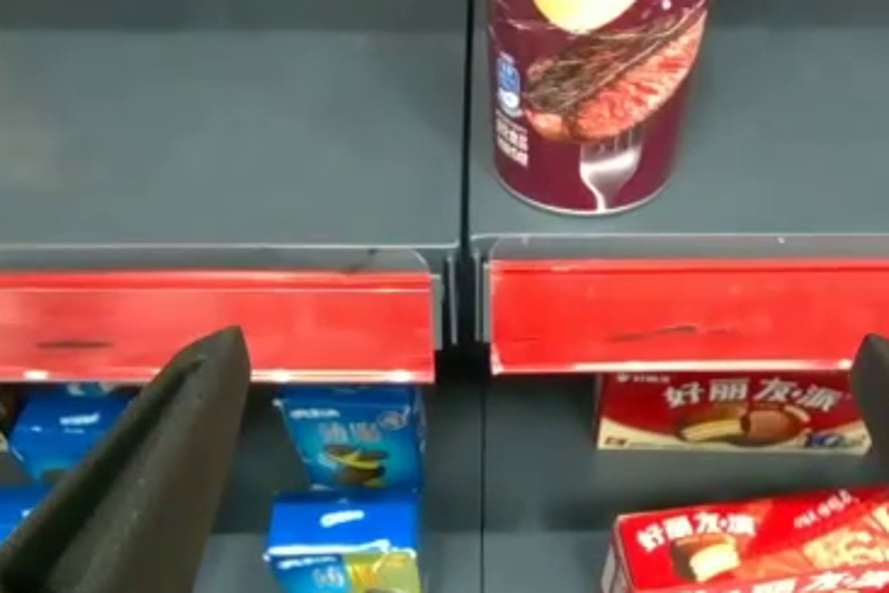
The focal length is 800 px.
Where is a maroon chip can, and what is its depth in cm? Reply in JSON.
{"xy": [596, 18], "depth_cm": 21.5}
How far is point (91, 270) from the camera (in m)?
0.257
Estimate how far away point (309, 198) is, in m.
0.268
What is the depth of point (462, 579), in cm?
52.4
